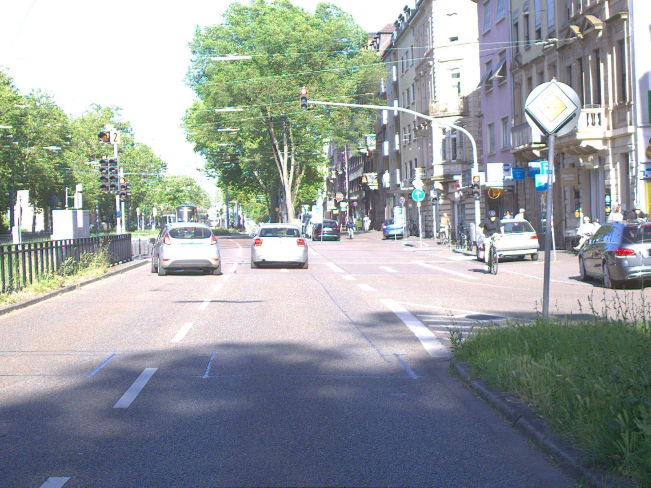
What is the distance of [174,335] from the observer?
693 inches

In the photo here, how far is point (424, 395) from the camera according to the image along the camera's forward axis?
12052mm

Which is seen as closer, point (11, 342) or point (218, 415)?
point (218, 415)

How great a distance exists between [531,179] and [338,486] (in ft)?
185

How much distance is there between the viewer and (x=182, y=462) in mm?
8602

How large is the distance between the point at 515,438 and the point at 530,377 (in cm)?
139

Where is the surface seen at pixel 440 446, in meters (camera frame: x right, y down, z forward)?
(0.77, 1.35, 9.36)

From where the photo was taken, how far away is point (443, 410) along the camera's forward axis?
11052mm

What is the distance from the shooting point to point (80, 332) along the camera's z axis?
18.1 meters

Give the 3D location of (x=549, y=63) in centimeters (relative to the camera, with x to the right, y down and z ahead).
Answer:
(934, -748, 5821)

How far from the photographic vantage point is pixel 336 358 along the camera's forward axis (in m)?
15.1

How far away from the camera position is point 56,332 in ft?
59.9

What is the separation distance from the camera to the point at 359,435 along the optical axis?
970cm

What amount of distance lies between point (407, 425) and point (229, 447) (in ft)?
5.46

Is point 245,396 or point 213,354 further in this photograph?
point 213,354

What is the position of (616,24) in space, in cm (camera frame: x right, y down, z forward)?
(969, -727, 4656)

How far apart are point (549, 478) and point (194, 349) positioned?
8125mm

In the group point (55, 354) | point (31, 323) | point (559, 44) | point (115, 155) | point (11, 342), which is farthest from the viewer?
point (559, 44)

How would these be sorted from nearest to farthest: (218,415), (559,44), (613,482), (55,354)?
(613,482) < (218,415) < (55,354) < (559,44)

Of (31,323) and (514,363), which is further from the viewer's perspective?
(31,323)

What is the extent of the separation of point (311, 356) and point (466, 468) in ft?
22.3

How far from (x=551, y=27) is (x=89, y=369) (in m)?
46.5

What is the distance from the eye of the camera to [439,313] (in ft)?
71.3
